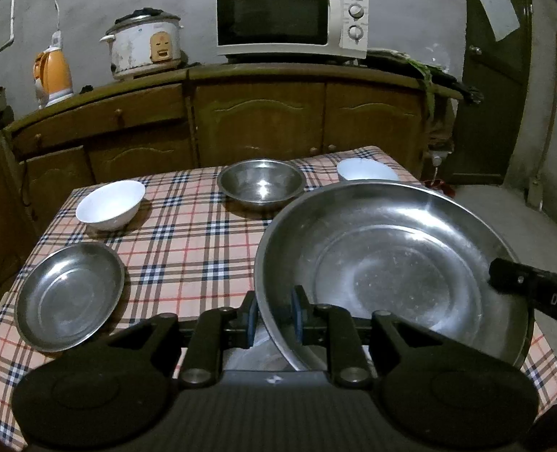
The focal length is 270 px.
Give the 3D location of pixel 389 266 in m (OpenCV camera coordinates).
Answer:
(0.092, 0.033, 0.208)

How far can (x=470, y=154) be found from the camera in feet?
4.87

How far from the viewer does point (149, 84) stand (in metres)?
0.61

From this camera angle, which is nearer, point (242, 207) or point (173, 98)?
point (242, 207)

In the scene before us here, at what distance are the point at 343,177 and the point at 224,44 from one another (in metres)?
0.55

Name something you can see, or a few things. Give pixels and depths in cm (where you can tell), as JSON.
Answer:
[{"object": "microwave", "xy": [292, 21], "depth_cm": 62.3}, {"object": "rice cooker", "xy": [144, 44], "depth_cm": 65.3}, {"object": "large steel plate", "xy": [393, 273], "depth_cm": 20.3}, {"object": "orange kettle", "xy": [54, 77]}, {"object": "checked tablecloth", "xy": [190, 240], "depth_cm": 43.6}]

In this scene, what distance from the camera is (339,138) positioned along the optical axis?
786mm

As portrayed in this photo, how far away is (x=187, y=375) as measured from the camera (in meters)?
0.06

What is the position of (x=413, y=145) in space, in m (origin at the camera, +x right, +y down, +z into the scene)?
(0.468, -0.281, 0.822)

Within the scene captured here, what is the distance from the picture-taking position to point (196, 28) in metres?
0.90

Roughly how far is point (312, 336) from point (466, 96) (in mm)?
1027

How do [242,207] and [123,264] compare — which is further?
[242,207]

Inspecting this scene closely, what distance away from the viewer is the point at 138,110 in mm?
639

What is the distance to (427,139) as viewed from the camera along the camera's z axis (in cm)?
81.4

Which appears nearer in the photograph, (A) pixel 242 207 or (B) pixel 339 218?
(B) pixel 339 218

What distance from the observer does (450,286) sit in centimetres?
18.9

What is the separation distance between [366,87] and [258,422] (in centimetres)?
83.7

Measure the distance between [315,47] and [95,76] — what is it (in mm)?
1032
